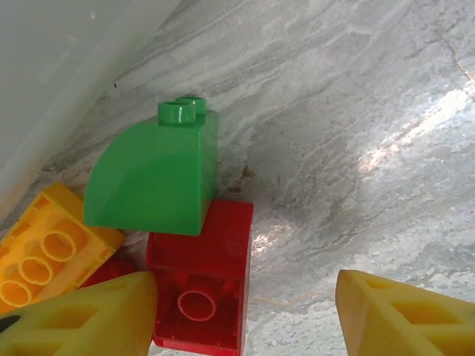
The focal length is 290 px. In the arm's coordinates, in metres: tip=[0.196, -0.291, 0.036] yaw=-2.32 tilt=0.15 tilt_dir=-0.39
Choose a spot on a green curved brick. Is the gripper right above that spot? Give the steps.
Green curved brick: at (152, 182)
Where the gripper would land: (245, 287)
Offset right in the picture ≈ -0.022 m
Offset up in the picture ≈ 0.038 m
Picture right, in the arm's axes = (cos(yaw), sin(yaw)) = (cos(-2.32), sin(-2.32)) = (-0.681, -0.732)
Picture up, in the arm's axes = (-sin(yaw), cos(yaw)) = (0.732, -0.681)
Move = offset right · picture right + offset up · picture up = -0.022 · (-0.681, -0.732) + 0.038 · (0.732, -0.681) = (0.043, -0.010) m
New position = tip + move = (0.196, -0.291) + (0.043, -0.010) = (0.239, -0.301) m
Distance to move = √(0.043² + (-0.010)²) = 0.044 m
Lined up (within 0.02 m)? 0.044 ≥ 0.02, so no
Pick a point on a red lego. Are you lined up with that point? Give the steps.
Red lego: at (200, 271)
Where the gripper would land: (245, 287)
Offset right in the picture ≈ -0.013 m
Offset up in the picture ≈ 0.008 m
Picture right, in the arm's axes = (cos(yaw), sin(yaw)) = (cos(-2.32), sin(-2.32)) = (-0.681, -0.732)
Picture up, in the arm's axes = (-sin(yaw), cos(yaw)) = (0.732, -0.681)
Move = offset right · picture right + offset up · picture up = -0.013 · (-0.681, -0.732) + 0.008 · (0.732, -0.681) = (0.015, 0.004) m
New position = tip + move = (0.196, -0.291) + (0.015, 0.004) = (0.211, -0.287) m
Distance to move = √(0.015² + 0.004²) = 0.016 m
Lined up (within 0.02 m)? 0.016 < 0.02, so yes
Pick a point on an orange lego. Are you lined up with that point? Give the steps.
Orange lego: at (52, 252)
Where the gripper would land: (245, 287)
Offset right in the picture ≈ -0.070 m
Offset up in the picture ≈ 0.005 m
Picture right, in the arm's axes = (cos(yaw), sin(yaw)) = (cos(-2.32), sin(-2.32)) = (-0.681, -0.732)
Picture up, in the arm's axes = (-sin(yaw), cos(yaw)) = (0.732, -0.681)
Move = offset right · picture right + offset up · picture up = -0.070 · (-0.681, -0.732) + 0.005 · (0.732, -0.681) = (0.051, 0.048) m
New position = tip + move = (0.196, -0.291) + (0.051, 0.048) = (0.247, -0.243) m
Distance to move = √(0.051² + 0.048²) = 0.070 m
Lined up (within 0.02 m)? 0.070 ≥ 0.02, so no
